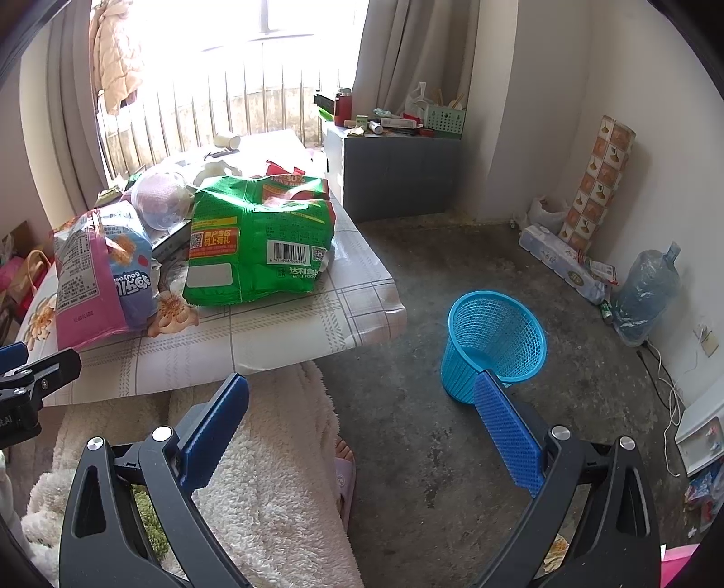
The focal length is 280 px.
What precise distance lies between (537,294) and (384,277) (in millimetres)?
992

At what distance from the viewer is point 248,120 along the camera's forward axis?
5.938 ft

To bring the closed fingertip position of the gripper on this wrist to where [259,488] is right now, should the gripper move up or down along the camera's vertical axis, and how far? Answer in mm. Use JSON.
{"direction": "down", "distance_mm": 106}

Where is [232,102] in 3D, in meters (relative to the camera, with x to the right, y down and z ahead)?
(-1.014, -1.570, 1.649)

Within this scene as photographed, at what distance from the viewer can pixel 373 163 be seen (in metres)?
1.04

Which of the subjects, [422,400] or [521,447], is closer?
[521,447]

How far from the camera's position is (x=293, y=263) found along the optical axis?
0.25m

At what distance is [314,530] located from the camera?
0.520ft

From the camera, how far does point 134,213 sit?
0.25 m

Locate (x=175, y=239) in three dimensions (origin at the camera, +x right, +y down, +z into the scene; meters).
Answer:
(-0.234, -0.076, 0.293)

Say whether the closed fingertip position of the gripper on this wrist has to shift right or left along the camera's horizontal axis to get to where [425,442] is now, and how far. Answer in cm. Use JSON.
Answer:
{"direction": "right", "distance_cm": 16.0}

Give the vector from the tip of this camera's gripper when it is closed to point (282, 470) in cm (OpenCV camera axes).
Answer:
(-6.1, 9.6, 5.1)

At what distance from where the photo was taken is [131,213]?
0.24 meters

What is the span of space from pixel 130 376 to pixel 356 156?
3.445 ft

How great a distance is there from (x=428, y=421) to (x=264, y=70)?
244.2cm

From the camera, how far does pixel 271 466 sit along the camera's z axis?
179mm

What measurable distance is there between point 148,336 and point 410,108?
4.465 ft

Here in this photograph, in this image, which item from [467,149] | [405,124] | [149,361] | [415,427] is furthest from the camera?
[467,149]

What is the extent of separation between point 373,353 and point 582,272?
101.6 cm

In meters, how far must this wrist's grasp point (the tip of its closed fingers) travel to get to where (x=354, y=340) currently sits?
0.10

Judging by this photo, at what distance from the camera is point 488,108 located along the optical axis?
95.6cm

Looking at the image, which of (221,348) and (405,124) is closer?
(221,348)

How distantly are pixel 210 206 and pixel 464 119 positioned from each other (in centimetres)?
138.6

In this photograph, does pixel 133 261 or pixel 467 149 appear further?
pixel 467 149

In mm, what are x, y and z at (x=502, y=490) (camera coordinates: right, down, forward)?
(353, 470, 498)

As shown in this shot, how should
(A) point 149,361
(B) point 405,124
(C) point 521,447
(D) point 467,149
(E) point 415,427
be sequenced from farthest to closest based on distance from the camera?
(D) point 467,149, (B) point 405,124, (E) point 415,427, (A) point 149,361, (C) point 521,447

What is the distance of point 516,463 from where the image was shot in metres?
0.07
